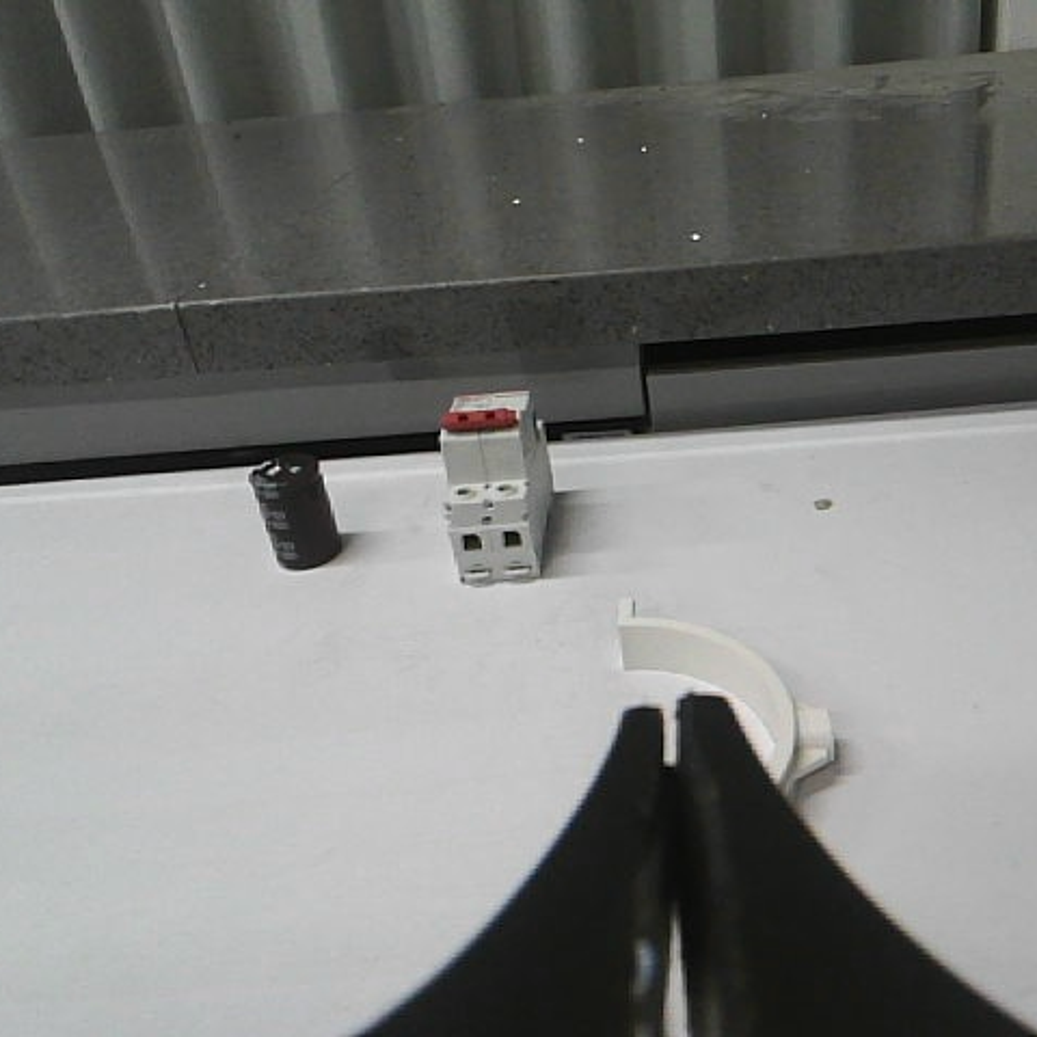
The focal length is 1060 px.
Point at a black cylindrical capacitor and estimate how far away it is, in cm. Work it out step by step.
Pixel: (290, 487)
Endpoints: (279, 457), (315, 565)
Size in the image = sqrt((315 - 279)^2 + (565 - 457)^2) = 114 px
True size ≈ 5.2 cm
Depth = focal length * true size / size in the image = 1060 * 5.2 / 114 = 48.4 cm
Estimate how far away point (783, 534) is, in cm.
48.5
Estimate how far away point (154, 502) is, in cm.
56.7
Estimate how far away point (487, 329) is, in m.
0.545
